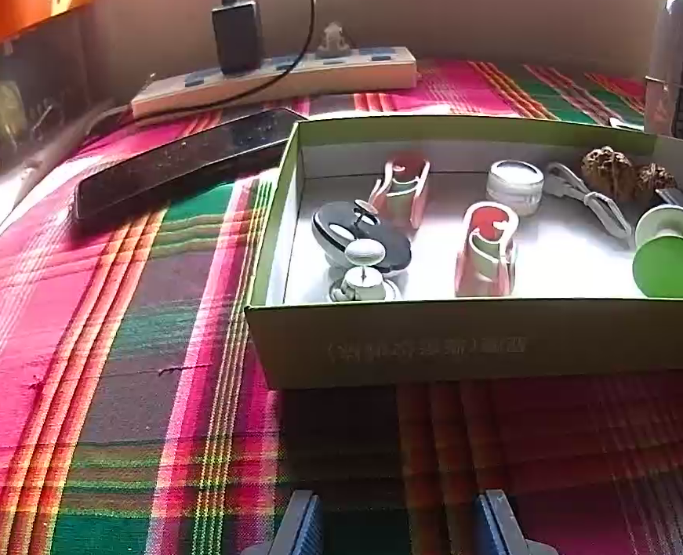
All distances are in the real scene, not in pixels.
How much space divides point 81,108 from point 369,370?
56.0cm

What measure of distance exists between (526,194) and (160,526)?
0.664 feet

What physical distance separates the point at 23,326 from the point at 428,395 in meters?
0.20

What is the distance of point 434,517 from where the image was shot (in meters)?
0.12

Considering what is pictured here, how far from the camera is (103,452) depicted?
0.14m

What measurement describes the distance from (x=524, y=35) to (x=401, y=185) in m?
0.43

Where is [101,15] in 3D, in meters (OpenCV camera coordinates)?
(-0.307, -0.348, 0.497)

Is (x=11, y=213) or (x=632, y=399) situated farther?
(x=11, y=213)

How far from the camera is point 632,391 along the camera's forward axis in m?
0.14

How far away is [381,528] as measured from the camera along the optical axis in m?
0.11

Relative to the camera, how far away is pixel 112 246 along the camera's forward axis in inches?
9.47

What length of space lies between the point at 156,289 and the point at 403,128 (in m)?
0.14

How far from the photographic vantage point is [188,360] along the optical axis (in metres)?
0.17

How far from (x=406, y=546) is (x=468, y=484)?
2.5cm

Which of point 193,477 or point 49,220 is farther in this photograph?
point 49,220

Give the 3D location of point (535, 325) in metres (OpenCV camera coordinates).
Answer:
(0.056, 0.013, 0.131)

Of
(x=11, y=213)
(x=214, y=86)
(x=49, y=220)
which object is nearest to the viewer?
(x=49, y=220)

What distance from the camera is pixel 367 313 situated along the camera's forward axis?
0.428 feet

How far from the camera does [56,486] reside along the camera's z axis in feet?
0.43

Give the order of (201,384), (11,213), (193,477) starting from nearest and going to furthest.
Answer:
(193,477) → (201,384) → (11,213)

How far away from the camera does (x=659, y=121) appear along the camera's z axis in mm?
271

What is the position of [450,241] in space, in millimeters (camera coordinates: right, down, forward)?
(47, -17, 208)

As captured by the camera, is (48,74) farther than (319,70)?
Yes
